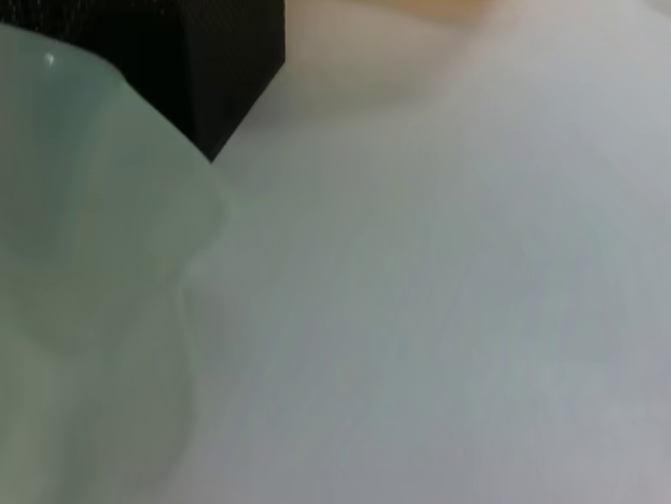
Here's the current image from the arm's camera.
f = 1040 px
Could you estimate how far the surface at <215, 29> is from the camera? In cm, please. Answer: 31.3
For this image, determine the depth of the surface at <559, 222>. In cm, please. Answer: 32.8
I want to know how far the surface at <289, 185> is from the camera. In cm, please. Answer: 33.6
